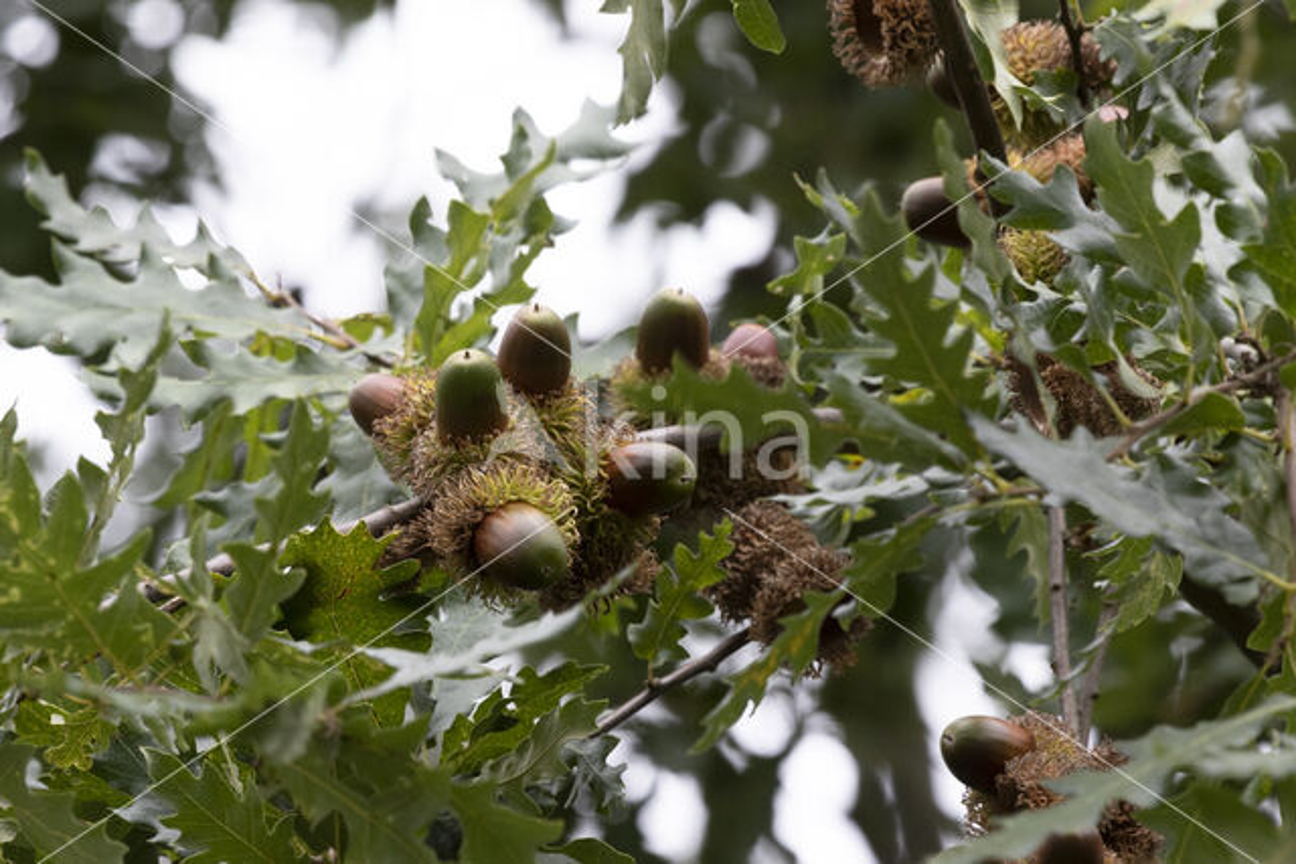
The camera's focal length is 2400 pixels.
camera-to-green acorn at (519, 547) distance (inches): 19.8
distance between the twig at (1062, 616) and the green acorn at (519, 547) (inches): 5.5
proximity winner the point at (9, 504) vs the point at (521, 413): point at (9, 504)
